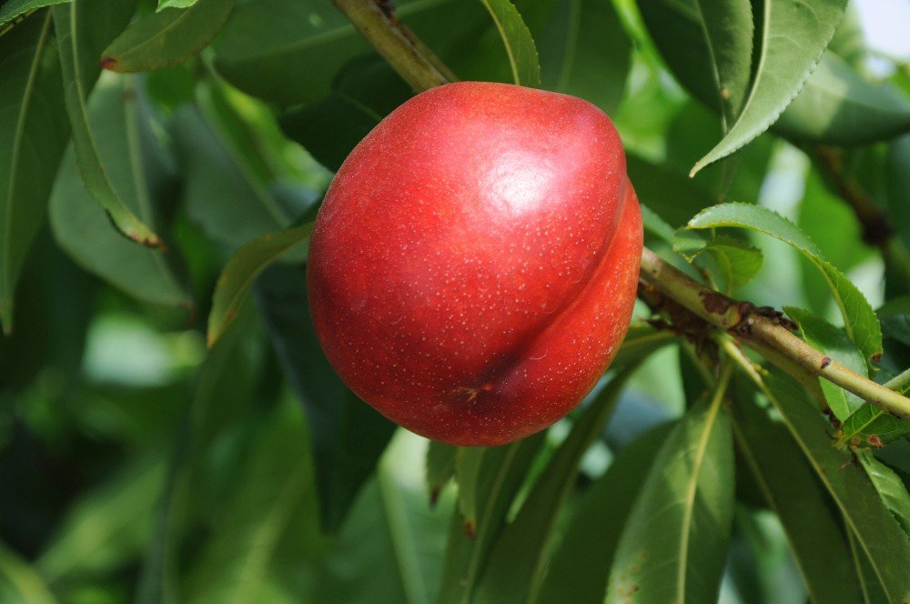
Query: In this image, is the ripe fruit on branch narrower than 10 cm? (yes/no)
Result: yes
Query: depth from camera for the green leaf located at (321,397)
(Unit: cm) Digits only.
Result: 35.0
